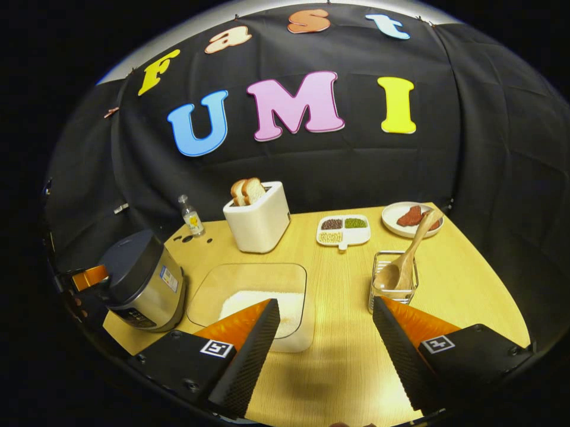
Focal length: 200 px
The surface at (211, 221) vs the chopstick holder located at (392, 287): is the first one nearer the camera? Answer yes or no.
No
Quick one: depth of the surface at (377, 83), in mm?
Approx. 559 millimeters
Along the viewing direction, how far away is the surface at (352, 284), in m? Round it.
Approx. 0.38 meters
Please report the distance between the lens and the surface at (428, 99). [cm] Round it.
Approx. 53 centimeters
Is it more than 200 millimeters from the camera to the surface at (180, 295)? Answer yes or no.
Yes
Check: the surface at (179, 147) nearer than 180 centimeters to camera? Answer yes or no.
Yes
